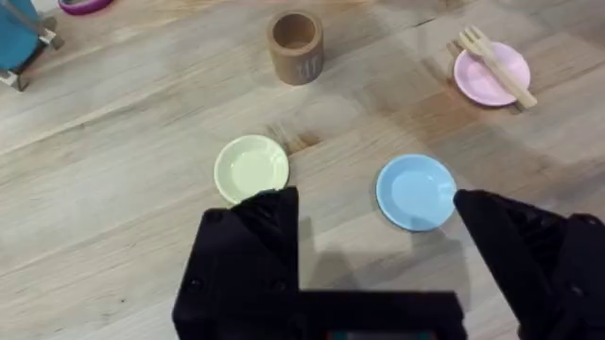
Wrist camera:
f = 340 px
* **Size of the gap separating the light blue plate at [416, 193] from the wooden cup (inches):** 5
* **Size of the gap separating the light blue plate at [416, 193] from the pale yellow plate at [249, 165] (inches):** 4
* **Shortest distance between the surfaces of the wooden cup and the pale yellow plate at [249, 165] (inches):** 3
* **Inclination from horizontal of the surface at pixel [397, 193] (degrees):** 2
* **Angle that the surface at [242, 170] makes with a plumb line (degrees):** 89
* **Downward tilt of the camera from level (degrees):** 73
